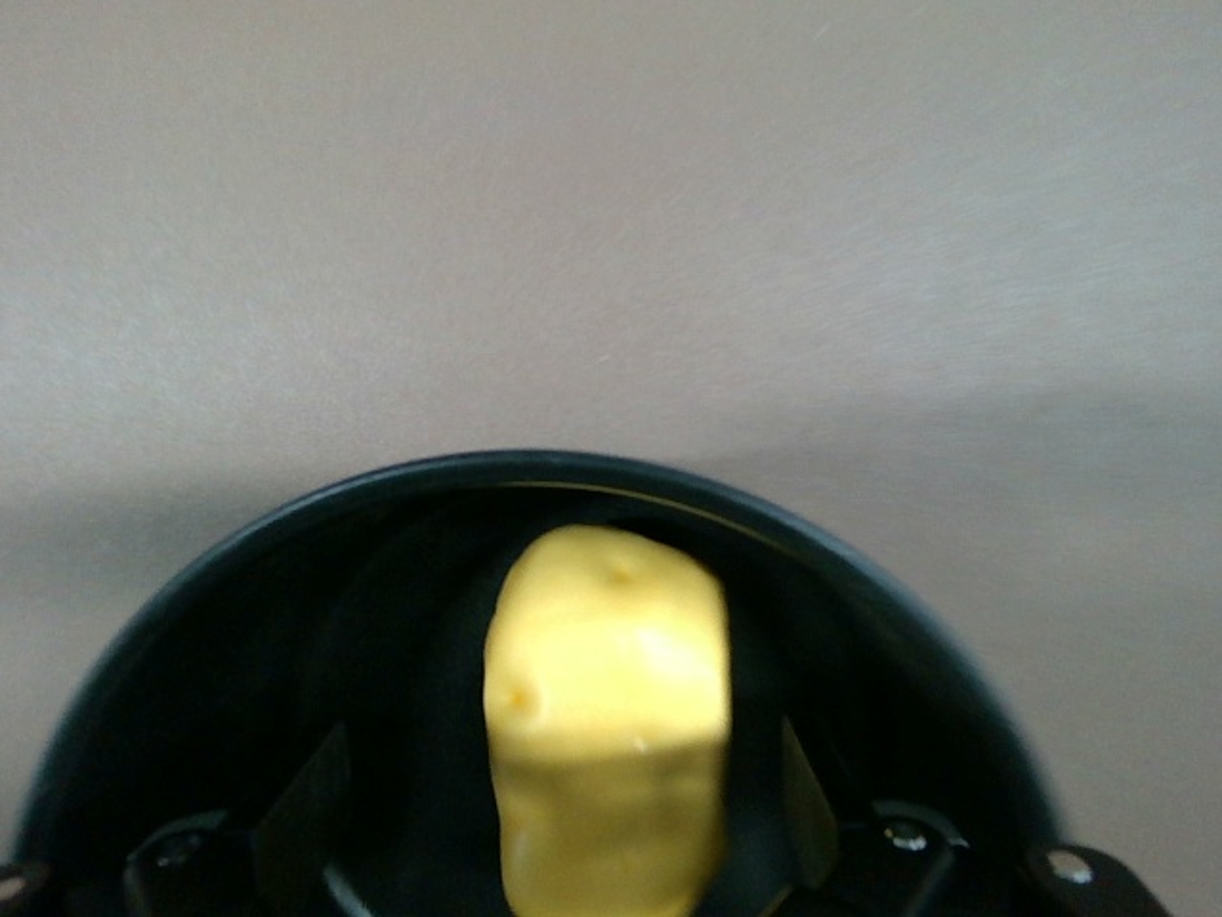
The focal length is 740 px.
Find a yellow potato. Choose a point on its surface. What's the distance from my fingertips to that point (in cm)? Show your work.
Where the fingertips would meet: at (566, 730), depth ≈ 16.4 cm
Yellow potato: at (608, 717), depth ≈ 14.4 cm
Ahead = object depth - fingertip depth = 14.4 - 16.4 = -2.0 cm
Right of the fingertips ≈ 0.9 cm
Down from the fingertips ≈ -1.0 cm
Total distance = √(ahead² + right² + down²) = √((-2.0)² + 0.9² + (-1.0)²) = 2.4 cm
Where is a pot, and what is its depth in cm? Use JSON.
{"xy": [251, 575], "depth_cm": 16.2}
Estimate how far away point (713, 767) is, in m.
0.149
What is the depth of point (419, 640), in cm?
18.6
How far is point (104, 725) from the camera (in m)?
0.143
